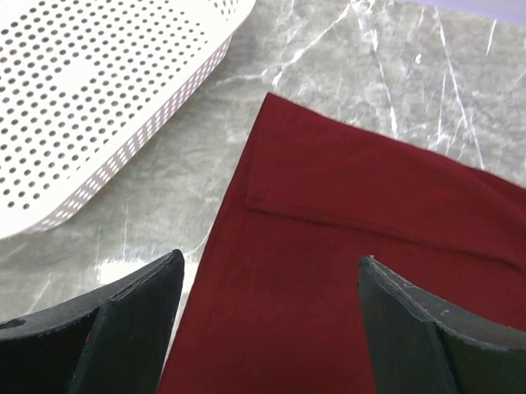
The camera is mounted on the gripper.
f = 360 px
Q1. Would a gripper entering from the right border of the photo reach the white basket seen at (90, 73) sooner than one entering from the left border?
A1. No

Q2. Would turning the camera right reduce the error in centring the white basket seen at (90, 73)?
A2. No

